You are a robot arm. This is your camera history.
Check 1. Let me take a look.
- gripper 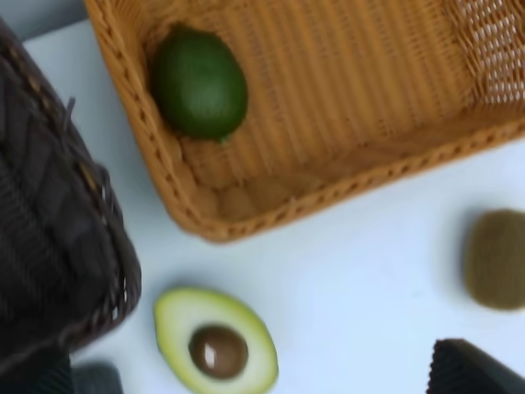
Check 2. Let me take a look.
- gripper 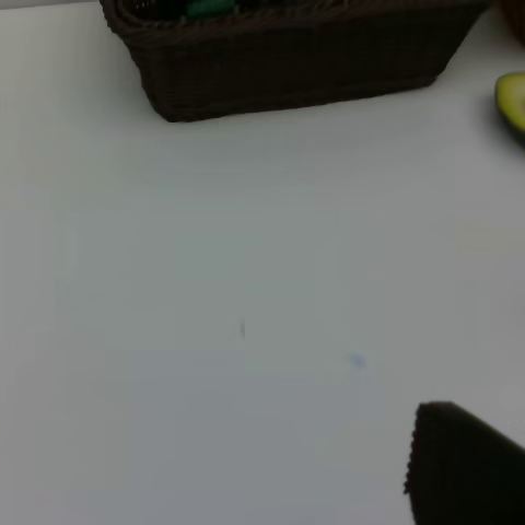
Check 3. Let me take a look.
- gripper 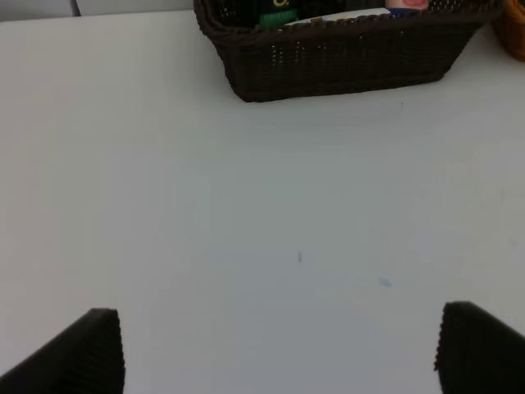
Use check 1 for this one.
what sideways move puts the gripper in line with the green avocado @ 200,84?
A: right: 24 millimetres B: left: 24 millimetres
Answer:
B
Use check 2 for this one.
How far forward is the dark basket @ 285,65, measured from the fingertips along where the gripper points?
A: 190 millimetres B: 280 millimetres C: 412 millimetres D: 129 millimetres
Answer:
C
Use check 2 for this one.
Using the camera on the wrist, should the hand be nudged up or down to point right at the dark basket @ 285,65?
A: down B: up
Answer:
B
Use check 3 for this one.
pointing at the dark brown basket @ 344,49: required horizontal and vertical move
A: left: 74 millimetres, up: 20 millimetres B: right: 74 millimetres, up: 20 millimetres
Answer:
B
